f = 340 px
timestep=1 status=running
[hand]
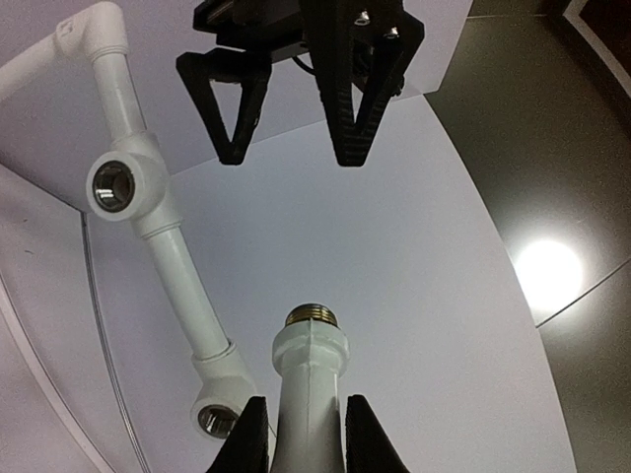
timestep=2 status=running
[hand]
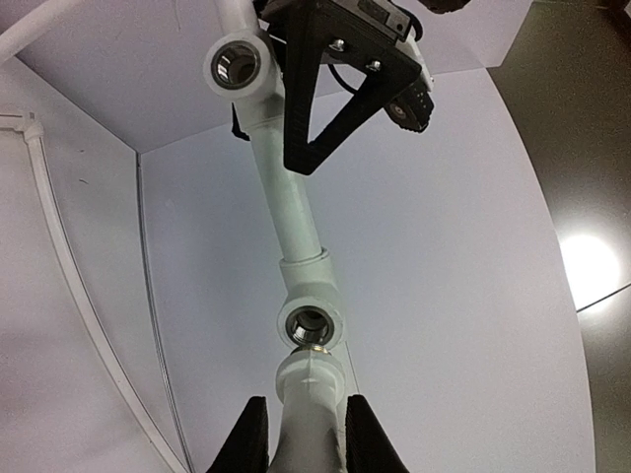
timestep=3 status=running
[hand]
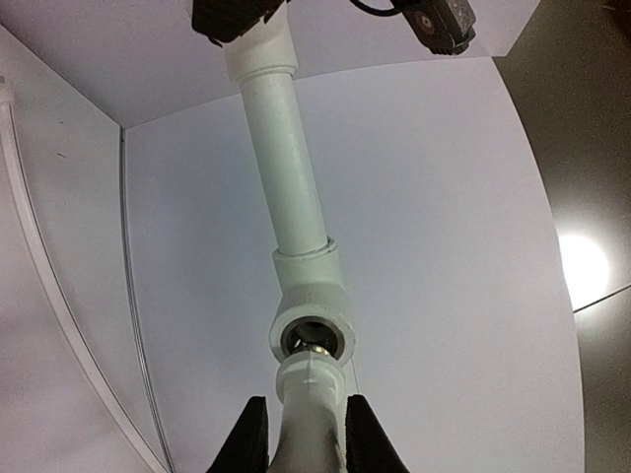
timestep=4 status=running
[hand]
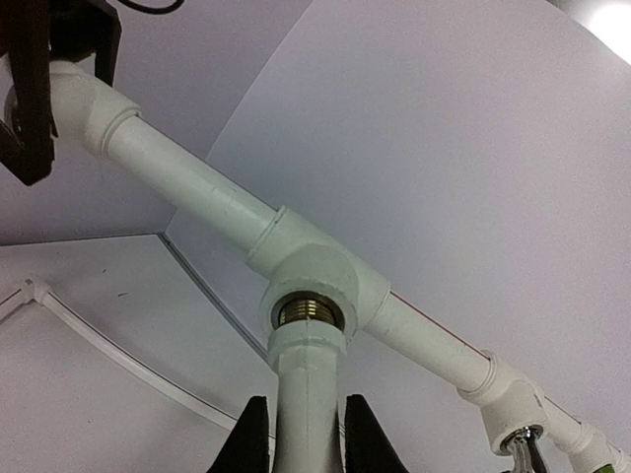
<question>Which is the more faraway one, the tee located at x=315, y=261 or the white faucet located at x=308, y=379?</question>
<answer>the tee</answer>
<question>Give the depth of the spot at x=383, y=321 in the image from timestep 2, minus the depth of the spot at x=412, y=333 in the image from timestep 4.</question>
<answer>487 mm</answer>
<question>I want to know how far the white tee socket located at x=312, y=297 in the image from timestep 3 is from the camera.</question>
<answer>152 mm</answer>
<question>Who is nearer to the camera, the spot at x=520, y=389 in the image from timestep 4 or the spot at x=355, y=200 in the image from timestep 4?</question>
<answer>the spot at x=520, y=389 in the image from timestep 4</answer>
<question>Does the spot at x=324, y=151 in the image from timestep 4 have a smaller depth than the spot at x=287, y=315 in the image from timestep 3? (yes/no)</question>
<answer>no</answer>
